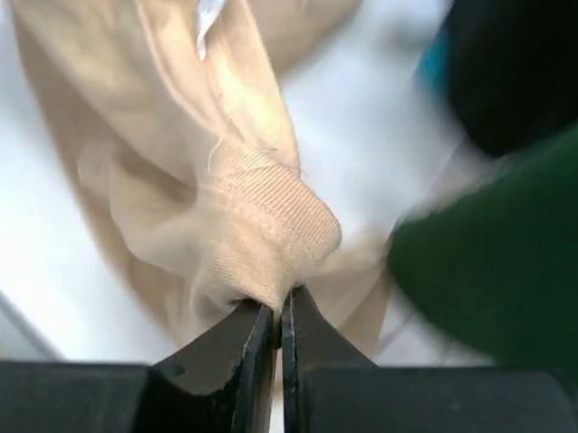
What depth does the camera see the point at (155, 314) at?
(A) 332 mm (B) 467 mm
(A) 332 mm
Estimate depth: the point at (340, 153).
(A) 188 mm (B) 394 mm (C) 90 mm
(B) 394 mm
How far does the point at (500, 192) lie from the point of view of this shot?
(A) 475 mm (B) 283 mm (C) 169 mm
(C) 169 mm
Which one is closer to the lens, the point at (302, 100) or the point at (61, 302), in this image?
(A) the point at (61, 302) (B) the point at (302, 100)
(A) the point at (61, 302)
